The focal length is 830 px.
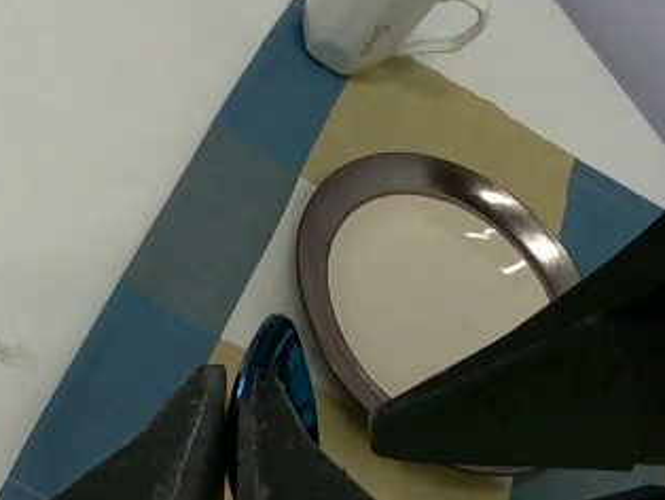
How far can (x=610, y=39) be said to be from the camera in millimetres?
862

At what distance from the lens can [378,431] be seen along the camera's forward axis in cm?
18.8

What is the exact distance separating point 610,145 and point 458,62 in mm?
153

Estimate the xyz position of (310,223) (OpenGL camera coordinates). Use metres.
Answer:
(-0.014, 0.015, -0.500)

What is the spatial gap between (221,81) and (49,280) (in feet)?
0.67

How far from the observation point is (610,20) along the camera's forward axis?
857mm

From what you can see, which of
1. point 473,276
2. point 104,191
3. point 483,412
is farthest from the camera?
point 473,276

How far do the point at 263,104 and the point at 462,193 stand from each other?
150 mm

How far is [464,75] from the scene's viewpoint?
0.69m

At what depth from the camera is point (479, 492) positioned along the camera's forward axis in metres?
0.48

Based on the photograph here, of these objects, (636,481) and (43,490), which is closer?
(43,490)

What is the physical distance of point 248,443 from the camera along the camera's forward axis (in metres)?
0.10

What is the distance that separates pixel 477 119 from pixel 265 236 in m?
0.24

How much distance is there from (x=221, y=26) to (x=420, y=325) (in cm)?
25.9

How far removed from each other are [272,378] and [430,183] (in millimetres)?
450

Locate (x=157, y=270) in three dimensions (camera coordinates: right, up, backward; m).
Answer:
(-0.099, -0.011, -0.463)

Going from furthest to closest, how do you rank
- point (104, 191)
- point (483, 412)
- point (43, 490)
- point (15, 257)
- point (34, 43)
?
1. point (34, 43)
2. point (104, 191)
3. point (15, 257)
4. point (43, 490)
5. point (483, 412)

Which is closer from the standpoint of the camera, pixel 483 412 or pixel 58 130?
pixel 483 412

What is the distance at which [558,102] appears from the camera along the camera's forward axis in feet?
2.41

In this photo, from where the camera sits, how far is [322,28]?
59.5 centimetres

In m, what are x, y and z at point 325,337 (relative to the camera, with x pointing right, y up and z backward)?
(-0.005, -0.049, -0.462)

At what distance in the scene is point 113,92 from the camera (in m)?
0.52

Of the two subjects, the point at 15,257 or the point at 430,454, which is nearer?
the point at 430,454
